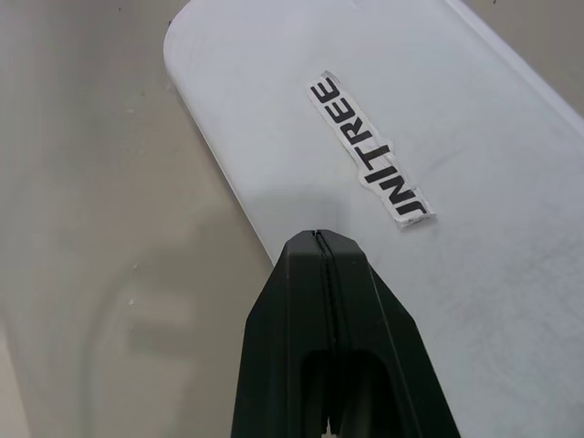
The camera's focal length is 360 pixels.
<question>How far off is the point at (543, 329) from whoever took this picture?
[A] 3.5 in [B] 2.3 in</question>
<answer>A</answer>
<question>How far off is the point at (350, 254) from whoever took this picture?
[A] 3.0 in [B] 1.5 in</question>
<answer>A</answer>
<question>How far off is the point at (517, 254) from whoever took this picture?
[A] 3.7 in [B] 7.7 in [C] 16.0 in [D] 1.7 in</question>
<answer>A</answer>
